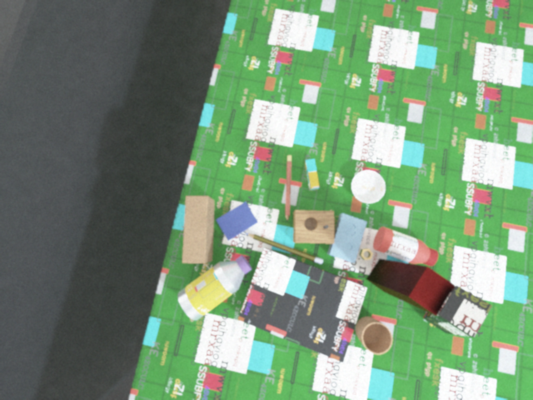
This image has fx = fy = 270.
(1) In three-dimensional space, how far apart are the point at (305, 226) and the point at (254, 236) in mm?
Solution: 95 mm
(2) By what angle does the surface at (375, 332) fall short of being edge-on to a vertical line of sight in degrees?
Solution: 90°
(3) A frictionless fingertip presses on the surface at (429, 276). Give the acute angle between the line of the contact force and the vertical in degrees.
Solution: 0°
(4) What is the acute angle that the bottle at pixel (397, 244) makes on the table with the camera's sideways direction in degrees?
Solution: 21°
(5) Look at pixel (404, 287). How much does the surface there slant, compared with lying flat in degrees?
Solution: 90°
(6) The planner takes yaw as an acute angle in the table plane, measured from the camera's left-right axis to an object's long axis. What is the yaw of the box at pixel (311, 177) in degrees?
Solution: 82°
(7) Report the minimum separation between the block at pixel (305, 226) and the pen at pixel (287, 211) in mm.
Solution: 7 mm
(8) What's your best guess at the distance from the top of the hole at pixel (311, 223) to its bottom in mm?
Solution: 15 mm
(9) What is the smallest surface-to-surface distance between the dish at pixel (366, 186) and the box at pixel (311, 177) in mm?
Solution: 59 mm
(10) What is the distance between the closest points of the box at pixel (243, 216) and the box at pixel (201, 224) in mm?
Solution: 5 mm
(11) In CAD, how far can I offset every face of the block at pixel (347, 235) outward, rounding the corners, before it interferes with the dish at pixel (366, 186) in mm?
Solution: 33 mm
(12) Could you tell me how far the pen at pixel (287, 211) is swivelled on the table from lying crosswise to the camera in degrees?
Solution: 88°
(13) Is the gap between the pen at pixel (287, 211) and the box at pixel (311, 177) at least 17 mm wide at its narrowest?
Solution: yes
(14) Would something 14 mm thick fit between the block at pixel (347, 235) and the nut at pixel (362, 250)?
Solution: no
